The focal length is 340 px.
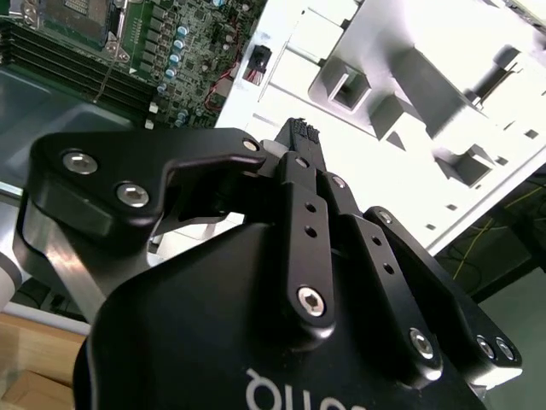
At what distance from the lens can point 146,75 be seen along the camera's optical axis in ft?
1.082

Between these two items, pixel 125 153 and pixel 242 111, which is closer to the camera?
pixel 125 153

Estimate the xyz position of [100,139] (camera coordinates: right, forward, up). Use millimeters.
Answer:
(-42, 83, 16)

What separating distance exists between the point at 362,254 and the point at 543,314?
76.31 inches

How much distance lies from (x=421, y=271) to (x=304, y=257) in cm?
5.2

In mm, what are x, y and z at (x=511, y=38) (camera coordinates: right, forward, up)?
(220, 306, 152)

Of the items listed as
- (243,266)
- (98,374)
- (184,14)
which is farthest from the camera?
(184,14)

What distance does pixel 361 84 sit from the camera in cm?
31.6

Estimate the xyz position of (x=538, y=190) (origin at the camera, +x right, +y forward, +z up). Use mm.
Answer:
(1102, 1376, 53)

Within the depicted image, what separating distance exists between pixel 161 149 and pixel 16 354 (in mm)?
1285

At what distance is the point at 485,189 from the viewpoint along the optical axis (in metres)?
0.422

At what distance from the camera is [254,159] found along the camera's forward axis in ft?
0.378

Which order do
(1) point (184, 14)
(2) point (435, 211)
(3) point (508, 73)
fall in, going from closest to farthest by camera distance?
(1) point (184, 14)
(3) point (508, 73)
(2) point (435, 211)

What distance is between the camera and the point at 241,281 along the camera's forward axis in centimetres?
7.5

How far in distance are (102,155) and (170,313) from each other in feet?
0.140

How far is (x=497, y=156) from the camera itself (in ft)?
1.287

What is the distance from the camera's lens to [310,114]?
14.47 inches

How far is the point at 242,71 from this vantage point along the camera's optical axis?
0.177 m

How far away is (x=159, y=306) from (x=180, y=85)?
1.030 ft

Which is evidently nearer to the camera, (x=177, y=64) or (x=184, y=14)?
(x=184, y=14)

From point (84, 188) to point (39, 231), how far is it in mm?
19

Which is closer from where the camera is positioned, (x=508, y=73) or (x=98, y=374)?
(x=98, y=374)

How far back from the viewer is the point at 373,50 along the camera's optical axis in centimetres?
32.0
